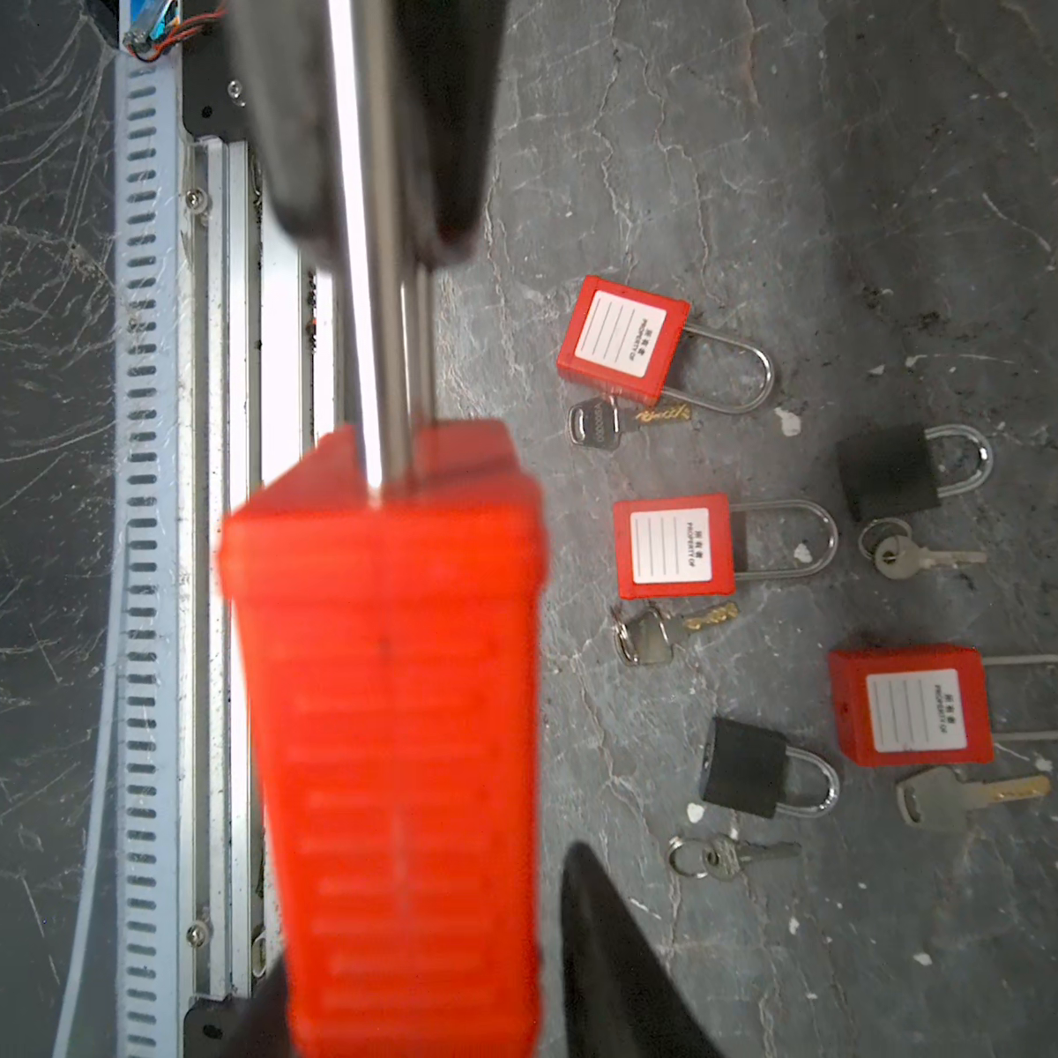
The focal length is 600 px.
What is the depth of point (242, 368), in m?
0.305
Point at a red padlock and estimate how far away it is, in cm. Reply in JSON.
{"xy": [909, 696], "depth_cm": 22.1}
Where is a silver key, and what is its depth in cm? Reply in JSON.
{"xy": [710, 857], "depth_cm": 25.2}
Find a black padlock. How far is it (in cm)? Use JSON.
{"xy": [745, 762], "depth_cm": 24.2}
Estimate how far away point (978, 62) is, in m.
0.238
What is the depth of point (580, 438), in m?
0.269
